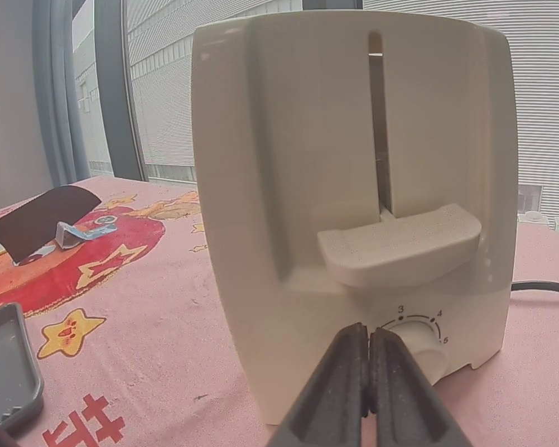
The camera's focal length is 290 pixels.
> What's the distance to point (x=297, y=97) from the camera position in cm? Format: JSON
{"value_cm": 7.7}
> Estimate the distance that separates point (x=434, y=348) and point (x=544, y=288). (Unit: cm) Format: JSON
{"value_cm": 12.5}
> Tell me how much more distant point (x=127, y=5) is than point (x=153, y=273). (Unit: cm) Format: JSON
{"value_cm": 109.3}
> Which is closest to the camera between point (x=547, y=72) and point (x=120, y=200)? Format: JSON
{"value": "point (x=547, y=72)"}
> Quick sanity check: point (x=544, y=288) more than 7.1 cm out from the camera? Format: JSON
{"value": true}
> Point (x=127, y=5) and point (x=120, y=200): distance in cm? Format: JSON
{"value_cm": 152.2}
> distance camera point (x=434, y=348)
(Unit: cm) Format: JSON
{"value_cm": 9.0}
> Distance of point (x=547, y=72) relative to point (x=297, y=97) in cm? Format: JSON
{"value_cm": 55.1}
